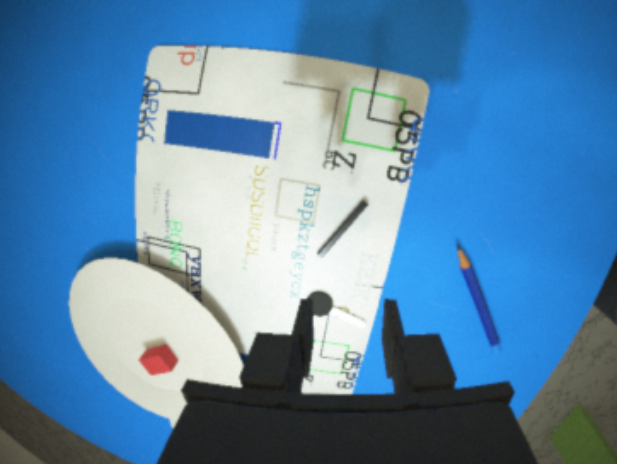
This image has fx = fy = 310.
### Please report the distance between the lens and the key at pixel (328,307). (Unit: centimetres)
about 25.0 centimeters

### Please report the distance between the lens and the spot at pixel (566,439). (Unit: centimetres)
about 117.7 centimeters

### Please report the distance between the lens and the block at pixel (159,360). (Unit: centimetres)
about 26.9 centimeters

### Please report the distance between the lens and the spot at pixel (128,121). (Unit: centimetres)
about 22.1 centimeters

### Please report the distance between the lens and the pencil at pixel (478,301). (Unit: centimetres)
about 23.3 centimeters

